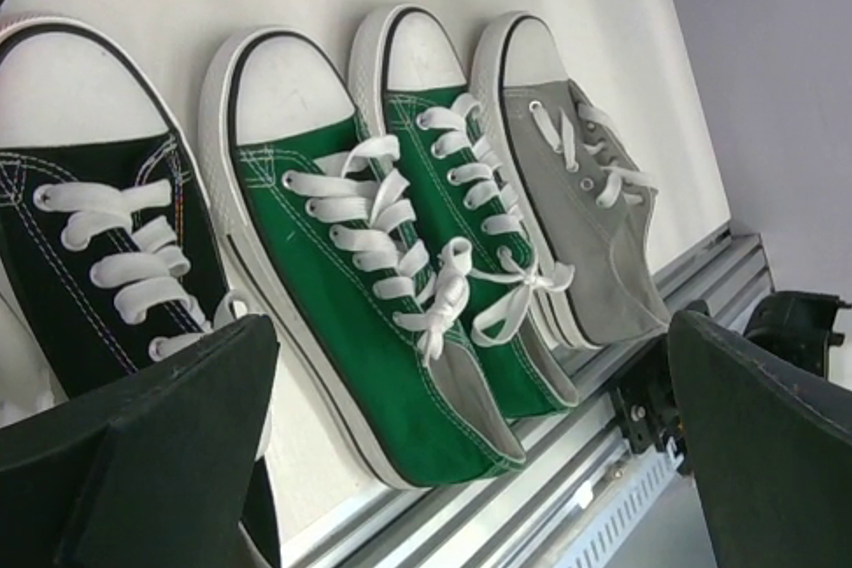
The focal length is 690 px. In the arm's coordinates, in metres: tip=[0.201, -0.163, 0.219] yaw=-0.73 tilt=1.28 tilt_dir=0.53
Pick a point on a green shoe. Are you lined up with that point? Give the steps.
Green shoe: pixel (312, 211)
Where the gripper would land, going straight down: (122, 381)
Error right in the picture ≈ 0.061 m
Error up in the picture ≈ 0.082 m
Picture right, in the arm's axes = (cos(yaw), sin(yaw)) = (cos(-0.73), sin(-0.73)) = (0.745, -0.667)
Picture up, in the arm's axes = (-sin(yaw), cos(yaw)) = (0.667, 0.745)
Move = error right × picture right + error up × picture up = 0.061 × (0.745, -0.667) + 0.082 × (0.667, 0.745) = (0.100, 0.020) m
Goal = tip + move = (0.201, -0.163) + (0.100, 0.020) = (0.301, -0.143) m
Length of the move = √(0.100² + 0.020²) = 0.102 m
Lined up (within 0.02 m)? 0.102 ≥ 0.02, so no
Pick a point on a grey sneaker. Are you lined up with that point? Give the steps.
Grey sneaker: pixel (586, 198)
Where the gripper would land, going straight down: (122, 381)
Error right in the picture ≈ 0.271 m
Error up in the picture ≈ 0.138 m
Picture right, in the arm's axes = (cos(yaw), sin(yaw)) = (cos(-0.73), sin(-0.73)) = (0.745, -0.667)
Picture up, in the arm's axes = (-sin(yaw), cos(yaw)) = (0.667, 0.745)
Move = error right × picture right + error up × picture up = 0.271 × (0.745, -0.667) + 0.138 × (0.667, 0.745) = (0.294, -0.078) m
Goal = tip + move = (0.201, -0.163) + (0.294, -0.078) = (0.495, -0.241) m
Length of the move = √(0.294² + (-0.078)²) = 0.304 m
Lined up (within 0.02 m)? 0.304 ≥ 0.02, so no
